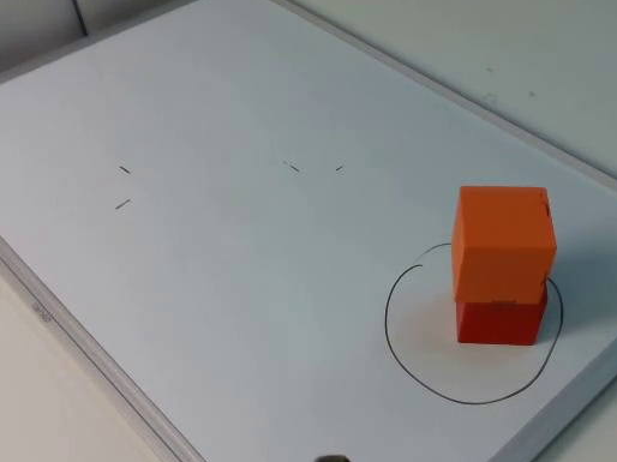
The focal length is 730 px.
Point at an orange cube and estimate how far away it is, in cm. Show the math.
Pixel: (502, 241)
Edges: (502, 300), (504, 187)
Apparent span = √((504 − 502)² + (300 − 187)²) = 113 px
Real span ≈ 6.6 cm
Depth = focal length × real span ÷ apparent span = 730 × 6.6 ÷ 113 = 42.6 cm
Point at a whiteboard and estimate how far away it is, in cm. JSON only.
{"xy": [225, 181], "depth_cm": 58.2}
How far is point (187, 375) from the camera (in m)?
0.46
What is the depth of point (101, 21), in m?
0.74
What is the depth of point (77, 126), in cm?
62.7
